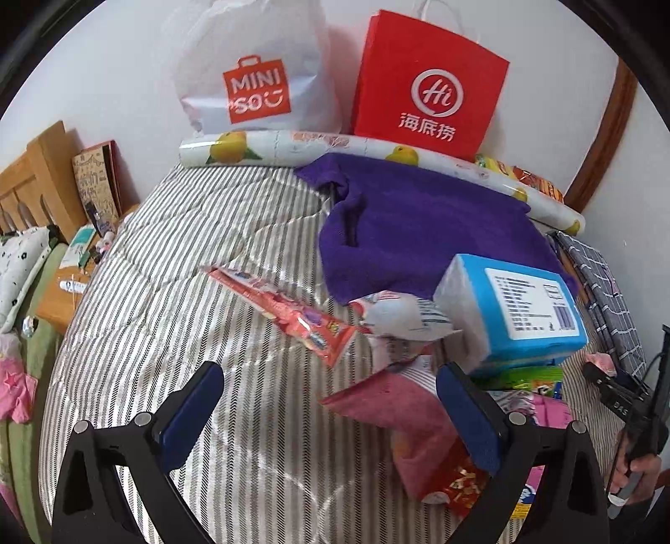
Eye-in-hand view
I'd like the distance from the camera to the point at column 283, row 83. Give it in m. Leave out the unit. 0.260
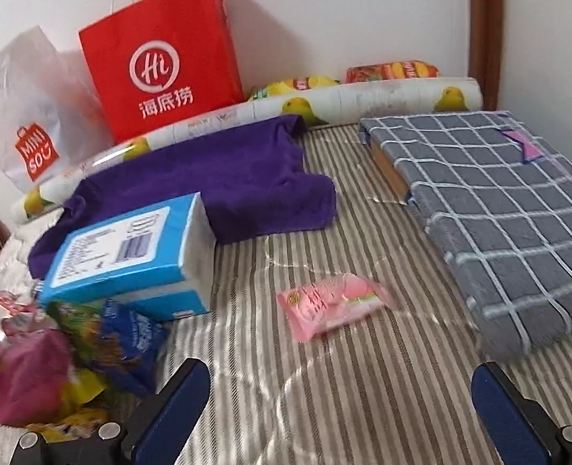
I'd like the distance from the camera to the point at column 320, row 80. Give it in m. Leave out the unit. 0.534
